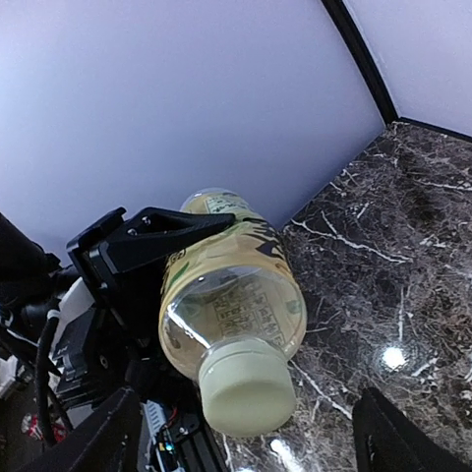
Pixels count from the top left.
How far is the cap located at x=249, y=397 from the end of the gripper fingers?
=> 0.3 centimeters
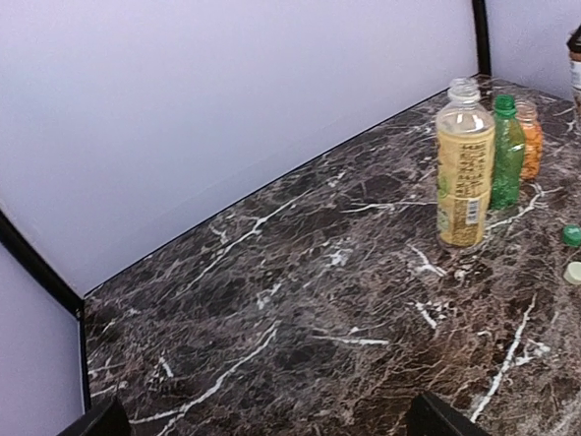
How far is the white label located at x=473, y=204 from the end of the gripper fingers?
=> 32.9 centimeters
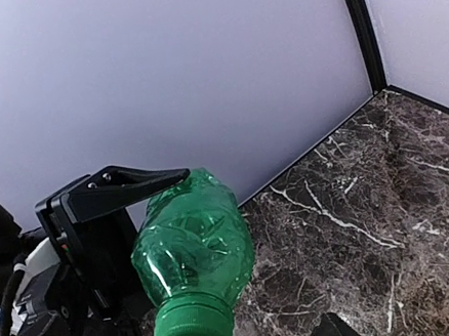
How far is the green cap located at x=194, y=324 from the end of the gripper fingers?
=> 1.8 centimeters
